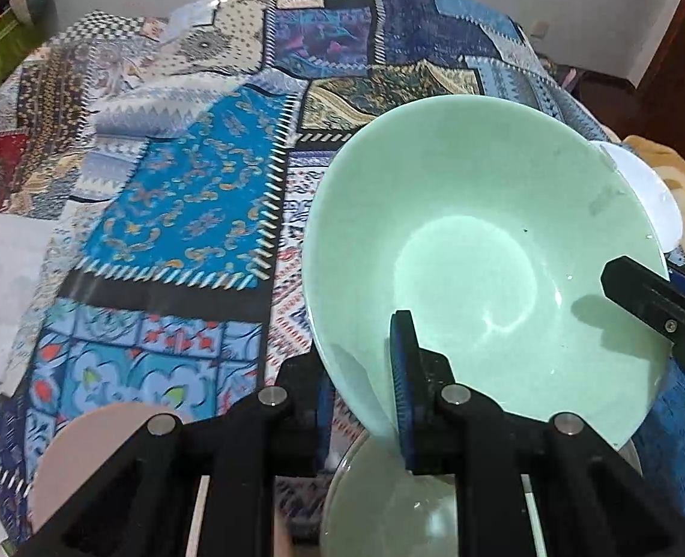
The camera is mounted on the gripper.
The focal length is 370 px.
Would the surface at (x=490, y=265) be more than 70mm from the camera in this shot? (yes/no)
yes
what is distance of the patchwork cloth at pixel (x=174, y=179) to the camera
Answer in millimeters.
318mm
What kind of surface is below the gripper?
It is a surface covered with a colorful patchwork-patterned cloth.
Give the depth of the green bowl at pixel (x=480, y=258) relative to the camera. Answer in millimeters.
154mm
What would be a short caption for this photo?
Gripper holding a pale green bowl
Tell me how far into the scene the surface at (x=361, y=291) sits, measured from the camera. Answer in millimeters.
126mm
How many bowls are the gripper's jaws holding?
The gripper's jaws are holding one bowl.
